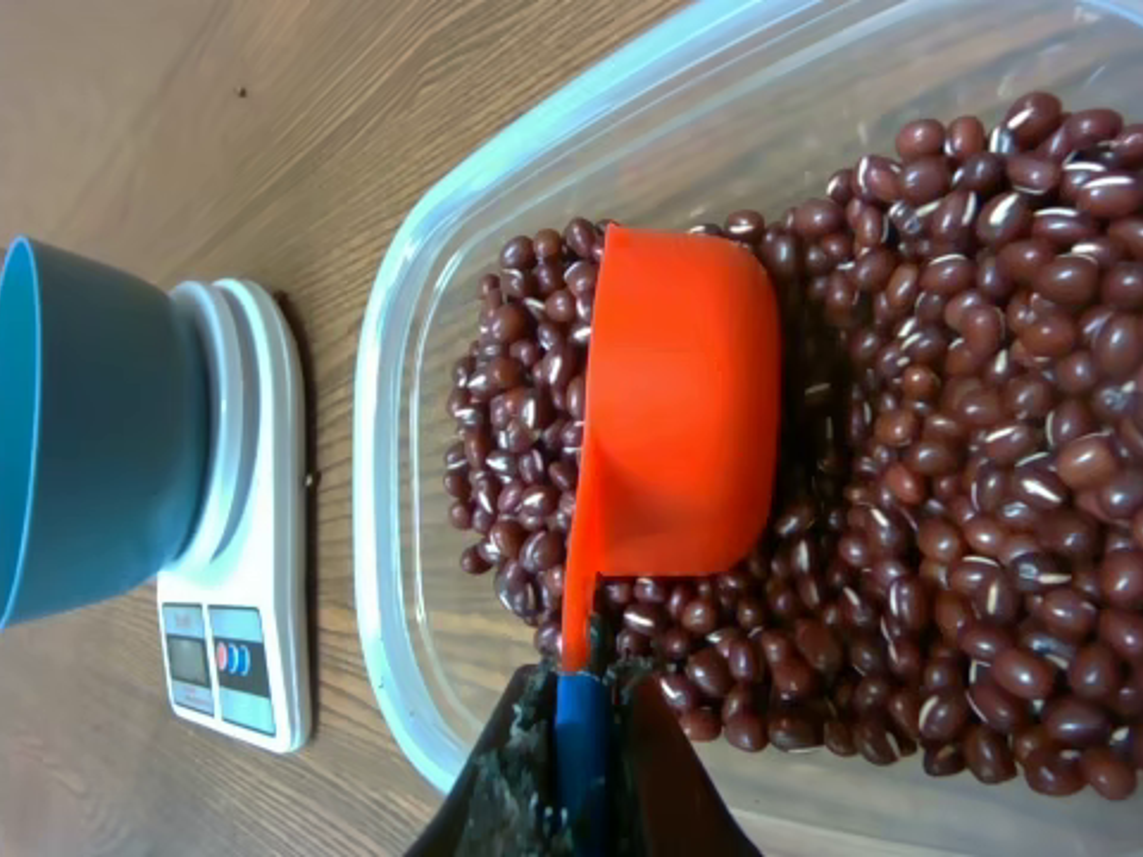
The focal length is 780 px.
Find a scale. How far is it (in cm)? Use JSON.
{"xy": [229, 584], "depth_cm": 35.0}
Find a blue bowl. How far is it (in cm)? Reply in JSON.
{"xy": [94, 403], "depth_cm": 28.4}
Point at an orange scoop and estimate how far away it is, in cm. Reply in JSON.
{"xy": [686, 360], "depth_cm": 10.8}
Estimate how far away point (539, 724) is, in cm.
7.5
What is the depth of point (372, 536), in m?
0.16
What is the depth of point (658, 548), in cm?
11.6
